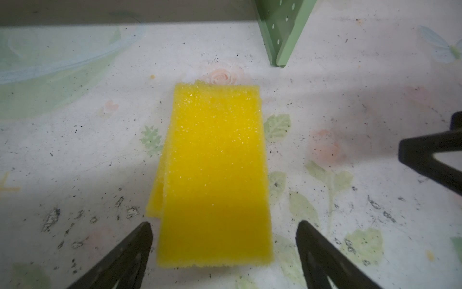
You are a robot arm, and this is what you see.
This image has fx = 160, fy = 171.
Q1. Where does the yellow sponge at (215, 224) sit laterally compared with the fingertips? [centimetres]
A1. 0.5 to the left

